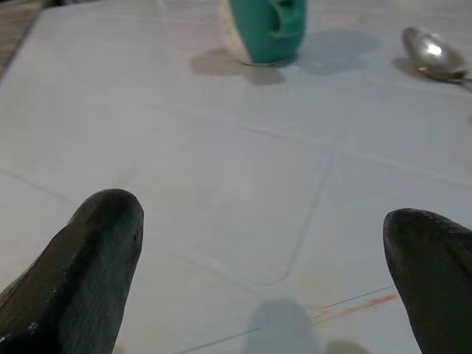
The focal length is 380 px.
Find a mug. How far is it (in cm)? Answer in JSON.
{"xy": [267, 12], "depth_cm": 29.6}
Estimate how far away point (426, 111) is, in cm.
25.6
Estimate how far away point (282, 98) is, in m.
0.287
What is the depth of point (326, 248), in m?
0.166
